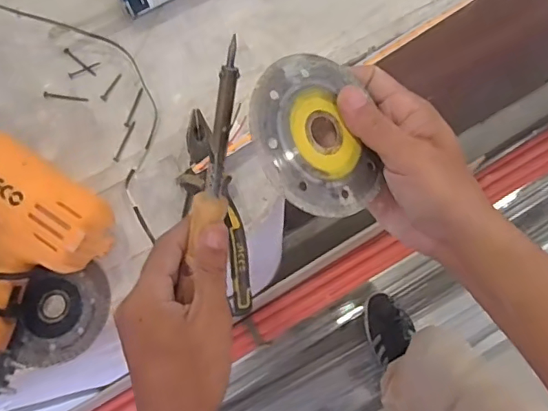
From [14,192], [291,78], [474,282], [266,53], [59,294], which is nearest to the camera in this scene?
[291,78]

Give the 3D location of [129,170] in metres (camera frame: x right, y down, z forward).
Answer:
(-0.149, -0.039, 0.523)

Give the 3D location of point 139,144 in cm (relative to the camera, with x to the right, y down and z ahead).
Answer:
(-14.2, -6.7, 53.1)

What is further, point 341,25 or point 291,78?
point 341,25

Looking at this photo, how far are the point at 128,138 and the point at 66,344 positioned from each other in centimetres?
20.3

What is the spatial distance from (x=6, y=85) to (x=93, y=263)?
0.228 m

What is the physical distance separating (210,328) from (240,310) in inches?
6.41

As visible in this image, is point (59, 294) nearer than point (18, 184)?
No

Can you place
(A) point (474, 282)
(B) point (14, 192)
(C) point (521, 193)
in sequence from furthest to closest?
(C) point (521, 193) → (B) point (14, 192) → (A) point (474, 282)

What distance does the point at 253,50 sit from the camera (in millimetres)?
561

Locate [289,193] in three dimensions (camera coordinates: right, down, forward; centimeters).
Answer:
(0.9, -0.8, 27.2)

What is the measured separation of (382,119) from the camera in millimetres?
296

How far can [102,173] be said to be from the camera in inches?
20.48

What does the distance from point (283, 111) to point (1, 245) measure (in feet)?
1.029

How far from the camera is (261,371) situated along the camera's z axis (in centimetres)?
122.5

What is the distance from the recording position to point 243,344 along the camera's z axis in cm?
109.6

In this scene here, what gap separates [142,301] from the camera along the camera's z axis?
308 millimetres

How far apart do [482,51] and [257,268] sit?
0.630 m

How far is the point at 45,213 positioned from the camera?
1.460ft

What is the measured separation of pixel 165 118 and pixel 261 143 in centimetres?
29.6

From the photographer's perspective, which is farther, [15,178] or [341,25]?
[341,25]

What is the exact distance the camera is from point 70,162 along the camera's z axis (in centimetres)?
52.2

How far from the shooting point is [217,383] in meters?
0.316
